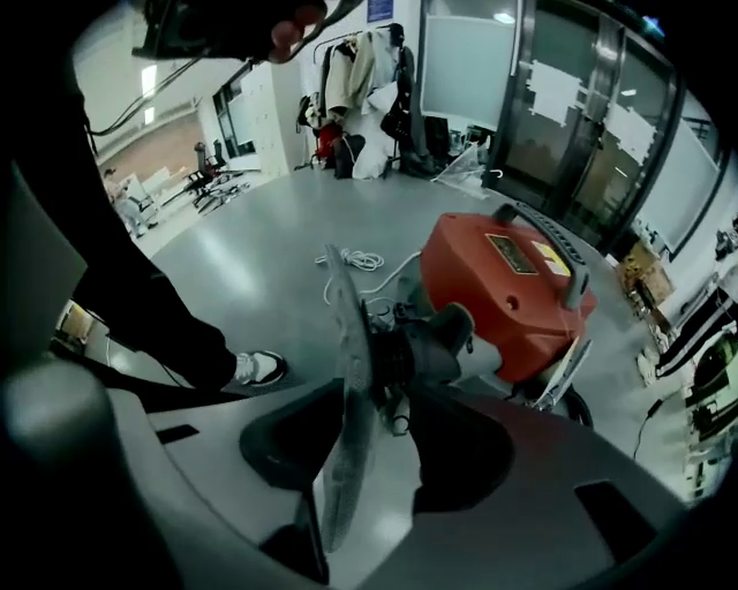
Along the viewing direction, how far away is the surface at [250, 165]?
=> Roughly 2.989 m from the viewpoint.
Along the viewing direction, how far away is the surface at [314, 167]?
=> Roughly 1.869 m from the viewpoint.
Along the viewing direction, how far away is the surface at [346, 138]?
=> Roughly 1.290 m from the viewpoint.
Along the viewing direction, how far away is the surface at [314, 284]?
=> Roughly 0.712 m from the viewpoint.
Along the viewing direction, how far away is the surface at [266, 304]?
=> Roughly 0.646 m from the viewpoint.
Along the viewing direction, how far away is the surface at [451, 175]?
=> Roughly 1.427 m from the viewpoint.
